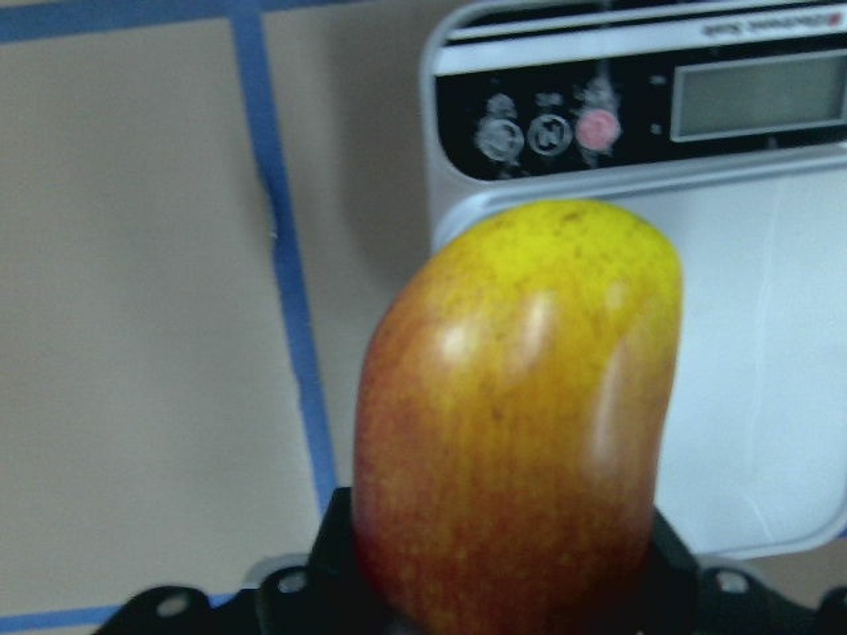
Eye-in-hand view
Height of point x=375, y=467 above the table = 11.5 centimetres
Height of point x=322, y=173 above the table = 0.0 centimetres
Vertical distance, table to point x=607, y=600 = 13.2 centimetres
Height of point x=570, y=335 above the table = 11.7 centimetres
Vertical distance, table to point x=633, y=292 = 11.1 centimetres
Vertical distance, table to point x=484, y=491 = 12.6 centimetres
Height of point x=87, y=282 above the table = 0.0 centimetres
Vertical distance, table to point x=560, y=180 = 2.5 centimetres
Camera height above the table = 21.6 centimetres
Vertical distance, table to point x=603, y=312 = 11.4 centimetres
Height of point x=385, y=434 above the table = 11.4 centimetres
